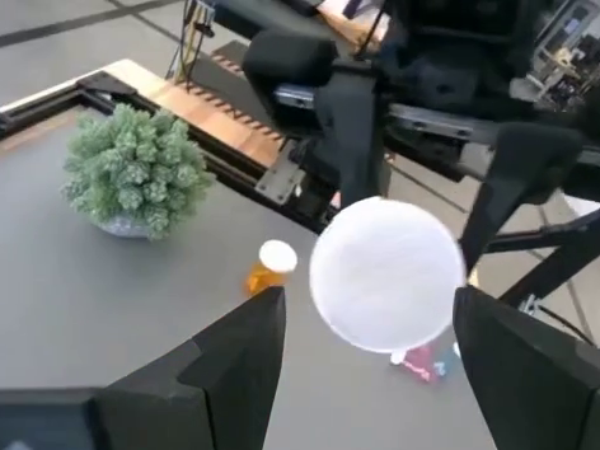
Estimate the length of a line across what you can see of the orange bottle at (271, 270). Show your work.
Physical size ≈ 4.0 cm
Opposite edges: (256, 263), (286, 278)
Apparent size = √((286 − 256)² + (278 − 263)²) = 34 px
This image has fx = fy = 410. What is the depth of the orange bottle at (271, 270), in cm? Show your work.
Distance = focal length × physical size ÷ apparent size = 410 × 4.0 ÷ 34 = 48.2 cm
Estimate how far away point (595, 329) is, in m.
2.652
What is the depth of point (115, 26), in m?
2.419
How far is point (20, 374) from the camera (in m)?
0.336
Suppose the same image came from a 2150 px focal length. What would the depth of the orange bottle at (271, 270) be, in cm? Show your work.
Distance = focal length × physical size ÷ apparent size = 2150 × 4.0 ÷ 34 = 252.9 cm
